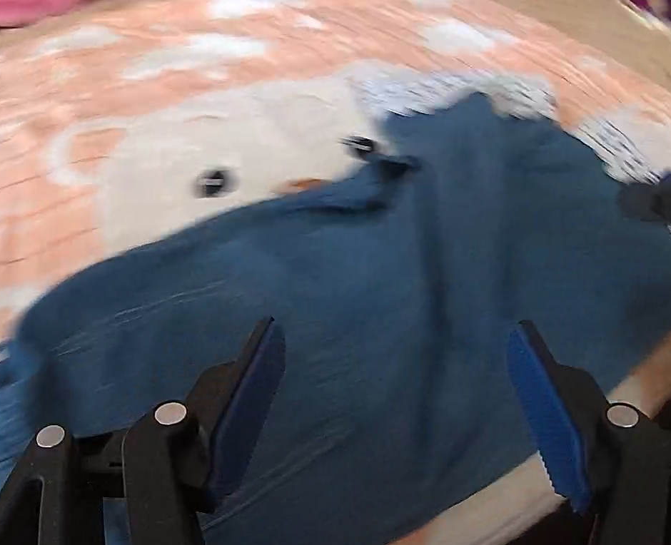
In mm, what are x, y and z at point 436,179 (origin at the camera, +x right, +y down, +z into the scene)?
(67, -62, 283)

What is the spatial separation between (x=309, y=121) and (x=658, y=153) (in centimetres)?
34.3

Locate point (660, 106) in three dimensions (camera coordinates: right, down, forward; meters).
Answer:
(0.405, -0.200, 0.408)

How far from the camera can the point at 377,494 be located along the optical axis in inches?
6.72

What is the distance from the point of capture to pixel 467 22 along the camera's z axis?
51.1 centimetres

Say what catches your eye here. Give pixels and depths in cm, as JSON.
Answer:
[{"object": "blue pants", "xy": [330, 292], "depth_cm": 22.6}, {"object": "peach blanket", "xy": [44, 149], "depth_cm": 31.4}]

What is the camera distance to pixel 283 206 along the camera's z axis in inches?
10.08

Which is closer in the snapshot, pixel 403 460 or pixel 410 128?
pixel 403 460

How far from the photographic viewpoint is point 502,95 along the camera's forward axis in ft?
1.286

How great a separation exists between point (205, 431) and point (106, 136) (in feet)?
1.111

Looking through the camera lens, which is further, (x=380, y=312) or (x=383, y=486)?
(x=380, y=312)

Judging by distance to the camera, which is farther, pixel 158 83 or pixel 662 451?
pixel 158 83

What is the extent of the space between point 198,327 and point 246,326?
24 millimetres

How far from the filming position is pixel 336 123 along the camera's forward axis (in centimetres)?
34.9

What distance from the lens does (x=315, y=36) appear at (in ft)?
1.475

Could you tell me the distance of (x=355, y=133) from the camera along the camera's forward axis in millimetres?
341

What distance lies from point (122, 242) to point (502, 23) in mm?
576

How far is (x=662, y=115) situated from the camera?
395 mm
